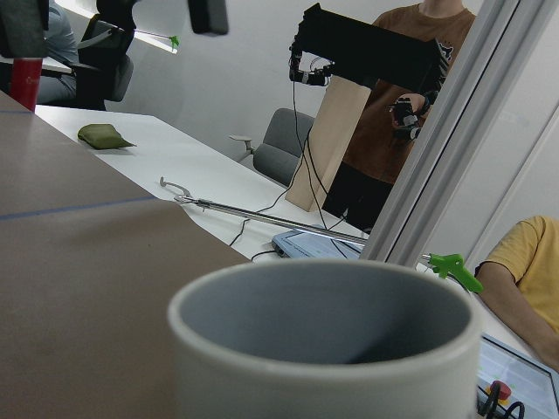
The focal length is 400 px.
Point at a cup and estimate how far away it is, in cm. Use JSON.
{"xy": [317, 338], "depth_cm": 15.7}
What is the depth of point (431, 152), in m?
0.436
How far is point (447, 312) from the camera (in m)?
0.132
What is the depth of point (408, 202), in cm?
45.4
